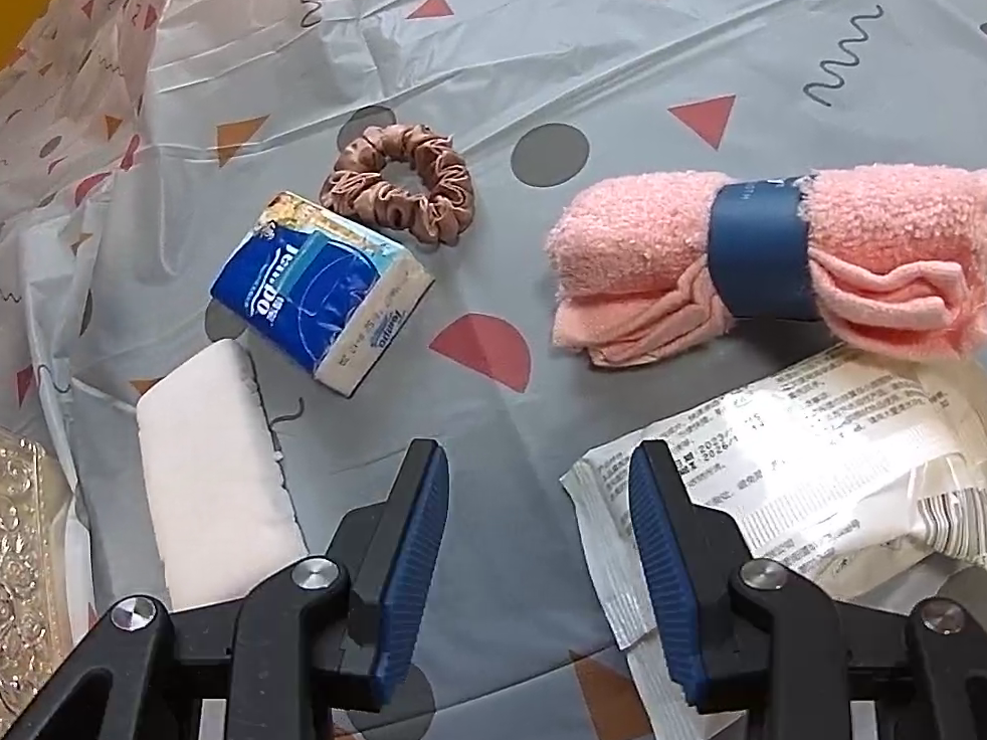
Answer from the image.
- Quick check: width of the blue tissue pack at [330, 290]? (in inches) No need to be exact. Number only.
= 2
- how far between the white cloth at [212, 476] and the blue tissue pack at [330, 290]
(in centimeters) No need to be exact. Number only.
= 8
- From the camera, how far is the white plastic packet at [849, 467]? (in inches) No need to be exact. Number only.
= 5
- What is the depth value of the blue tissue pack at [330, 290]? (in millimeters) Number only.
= 202
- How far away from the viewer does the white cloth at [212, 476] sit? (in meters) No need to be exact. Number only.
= 0.19
